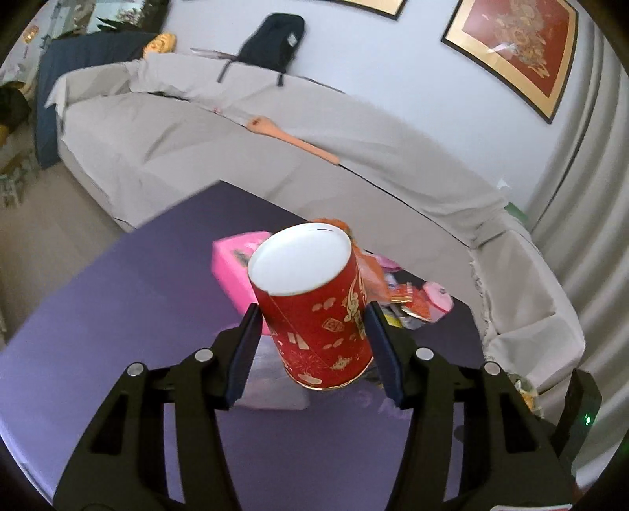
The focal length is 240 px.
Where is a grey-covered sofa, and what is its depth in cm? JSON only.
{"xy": [235, 157], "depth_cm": 64.2}
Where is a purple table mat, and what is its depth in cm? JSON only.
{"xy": [117, 314], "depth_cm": 16.8}
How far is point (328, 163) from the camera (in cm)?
84.2
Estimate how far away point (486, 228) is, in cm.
79.1
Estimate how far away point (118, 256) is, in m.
0.214
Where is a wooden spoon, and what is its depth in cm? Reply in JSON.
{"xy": [291, 137], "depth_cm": 90.1}
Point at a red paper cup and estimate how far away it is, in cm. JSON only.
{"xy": [318, 326], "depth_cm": 10.5}
